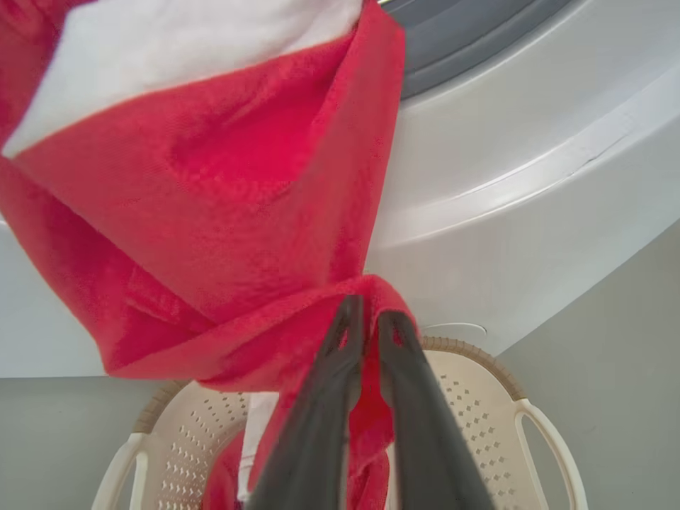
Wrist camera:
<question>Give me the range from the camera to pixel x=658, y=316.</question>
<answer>55.0 centimeters</answer>
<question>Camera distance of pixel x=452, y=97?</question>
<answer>15.2 centimeters</answer>
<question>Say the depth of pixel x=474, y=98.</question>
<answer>15.4 centimeters</answer>
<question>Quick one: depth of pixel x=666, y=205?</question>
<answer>19.9 centimeters</answer>
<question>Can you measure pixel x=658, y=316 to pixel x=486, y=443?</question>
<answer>50.6 centimeters</answer>
